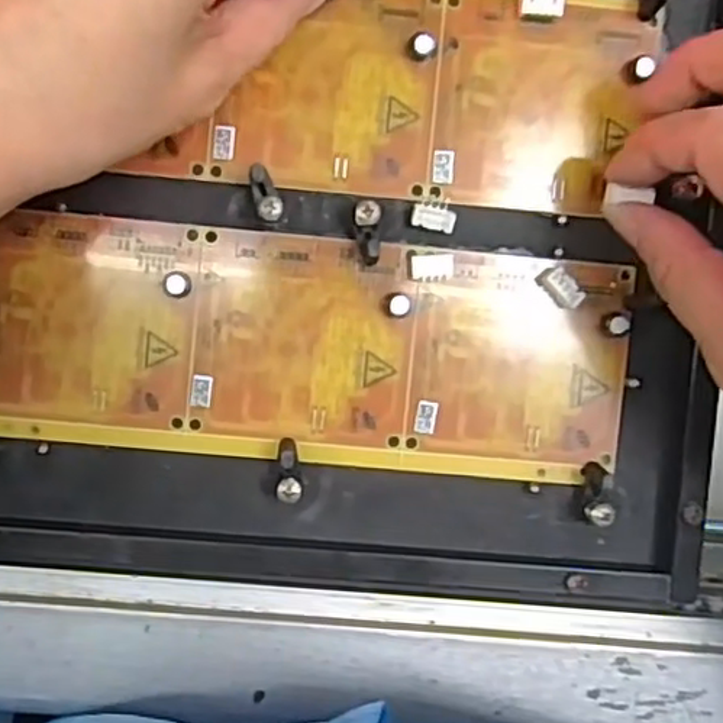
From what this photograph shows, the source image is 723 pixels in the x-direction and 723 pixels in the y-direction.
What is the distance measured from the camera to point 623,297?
0.951ft

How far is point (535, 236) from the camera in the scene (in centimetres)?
28.5

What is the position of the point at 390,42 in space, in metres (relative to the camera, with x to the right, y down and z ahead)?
(0.009, -0.103, 0.275)

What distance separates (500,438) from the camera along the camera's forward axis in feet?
0.95

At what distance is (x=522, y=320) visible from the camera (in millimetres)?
287

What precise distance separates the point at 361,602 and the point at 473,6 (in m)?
0.20

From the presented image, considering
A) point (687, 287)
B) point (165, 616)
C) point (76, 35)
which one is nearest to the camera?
point (76, 35)

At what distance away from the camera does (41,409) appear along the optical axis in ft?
0.90

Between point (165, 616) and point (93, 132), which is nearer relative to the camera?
point (93, 132)

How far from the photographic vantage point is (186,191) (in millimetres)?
276

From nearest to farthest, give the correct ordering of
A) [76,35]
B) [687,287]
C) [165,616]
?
[76,35] → [687,287] → [165,616]

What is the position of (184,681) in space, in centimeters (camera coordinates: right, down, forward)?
(-5.7, 10.3, 27.6)

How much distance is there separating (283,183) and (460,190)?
0.189ft

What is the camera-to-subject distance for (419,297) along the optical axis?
283 millimetres

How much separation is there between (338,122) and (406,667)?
7.07 inches

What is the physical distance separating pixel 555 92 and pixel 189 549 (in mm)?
191

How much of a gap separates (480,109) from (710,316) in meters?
0.10

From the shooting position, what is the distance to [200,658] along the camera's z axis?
0.28 m

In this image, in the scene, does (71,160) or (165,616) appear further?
(165,616)

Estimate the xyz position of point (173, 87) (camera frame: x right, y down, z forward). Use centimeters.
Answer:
(-4.8, -7.0, 21.6)

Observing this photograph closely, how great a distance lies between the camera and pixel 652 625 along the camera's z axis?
0.30 meters

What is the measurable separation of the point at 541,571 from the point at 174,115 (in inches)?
7.21

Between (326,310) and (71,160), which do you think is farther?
(326,310)
